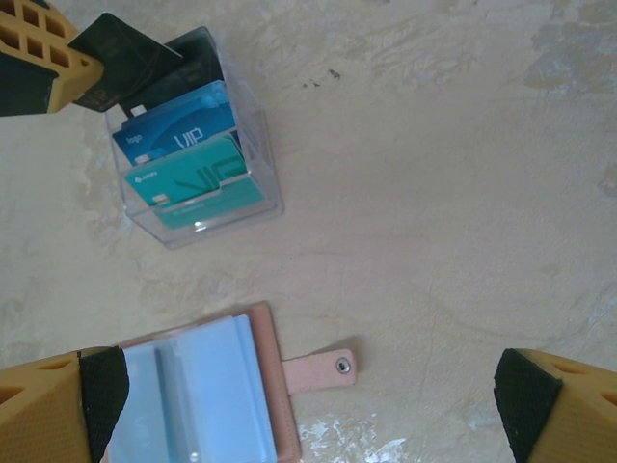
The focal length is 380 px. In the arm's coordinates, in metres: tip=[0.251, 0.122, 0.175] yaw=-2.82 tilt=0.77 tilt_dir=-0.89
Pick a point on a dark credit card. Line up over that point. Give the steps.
Dark credit card: at (136, 60)
Going straight down, the gripper lands at: (392, 340)
Offset right in the picture ≈ -0.137 m
Offset up in the picture ≈ 0.171 m
Picture right, in the arm's axes = (cos(yaw), sin(yaw)) = (cos(-2.82), sin(-2.82)) = (-0.949, -0.316)
Picture up, in the arm's axes = (-sin(yaw), cos(yaw)) = (0.316, -0.949)
Move = offset right · picture right + offset up · picture up = -0.137 · (-0.949, -0.316) + 0.171 · (0.316, -0.949) = (0.184, -0.119) m
Goal = tip + move = (0.251, 0.122) + (0.184, -0.119) = (0.435, 0.003) m
Distance to move = √(0.184² + (-0.119)²) = 0.219 m
Lined up already (within 0.02 m)? 0.219 ≥ 0.02, so no
